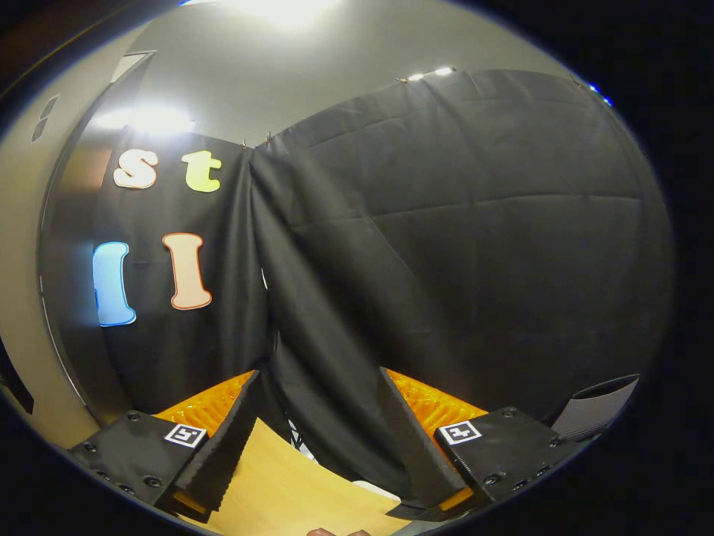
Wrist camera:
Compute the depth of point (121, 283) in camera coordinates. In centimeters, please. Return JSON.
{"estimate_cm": 44.7}
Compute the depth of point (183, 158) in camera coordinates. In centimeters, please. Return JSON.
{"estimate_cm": 71.2}
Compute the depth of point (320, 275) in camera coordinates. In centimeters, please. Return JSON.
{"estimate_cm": 78.4}
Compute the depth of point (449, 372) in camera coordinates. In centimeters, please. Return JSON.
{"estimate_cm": 55.8}
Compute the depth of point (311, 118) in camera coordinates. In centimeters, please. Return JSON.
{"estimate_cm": 79.0}
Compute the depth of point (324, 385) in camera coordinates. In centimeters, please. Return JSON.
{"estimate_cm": 75.6}
